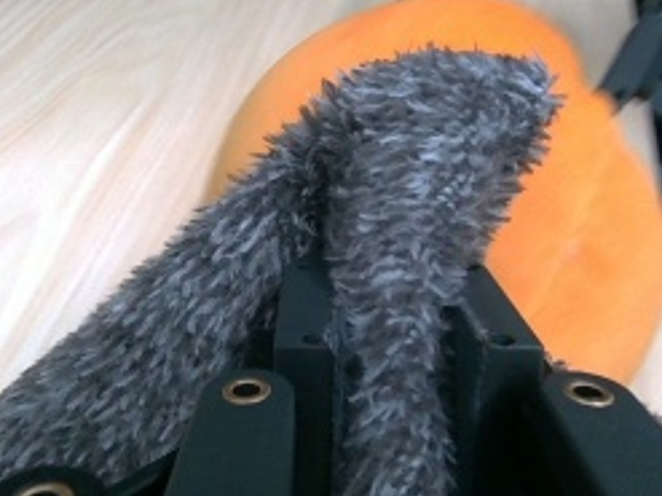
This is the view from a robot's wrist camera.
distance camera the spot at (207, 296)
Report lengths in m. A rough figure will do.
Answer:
Around 0.09 meters.
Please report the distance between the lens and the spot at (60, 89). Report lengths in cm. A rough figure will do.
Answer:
Around 23 centimeters.
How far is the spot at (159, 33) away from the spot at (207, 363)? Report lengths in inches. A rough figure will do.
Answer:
It's about 9 inches.
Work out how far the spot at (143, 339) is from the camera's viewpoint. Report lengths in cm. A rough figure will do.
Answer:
9 centimeters.
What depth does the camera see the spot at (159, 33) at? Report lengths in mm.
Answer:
The depth is 267 millimeters.
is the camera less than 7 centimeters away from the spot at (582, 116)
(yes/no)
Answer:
No.
